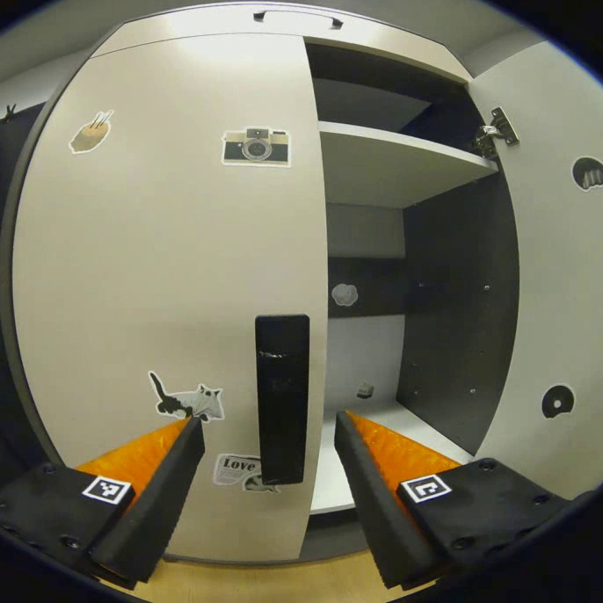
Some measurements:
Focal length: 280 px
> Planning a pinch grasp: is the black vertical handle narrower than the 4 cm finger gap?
yes
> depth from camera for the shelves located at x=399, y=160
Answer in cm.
It's roughly 26.4 cm from the lens.
